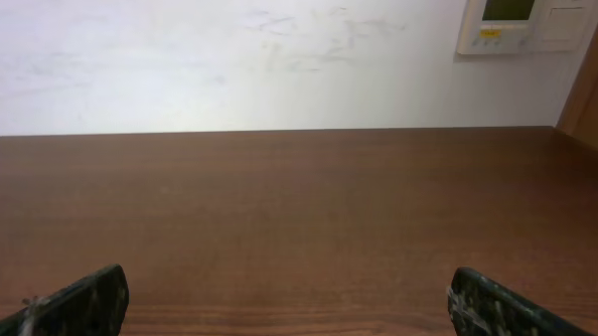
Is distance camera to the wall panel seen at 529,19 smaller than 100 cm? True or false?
true
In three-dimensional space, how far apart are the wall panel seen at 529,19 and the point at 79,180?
75.6 cm
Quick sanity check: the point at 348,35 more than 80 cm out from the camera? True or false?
false
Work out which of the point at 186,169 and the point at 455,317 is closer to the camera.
the point at 455,317
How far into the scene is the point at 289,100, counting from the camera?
59.9 cm
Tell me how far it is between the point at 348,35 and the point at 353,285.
41.5 cm
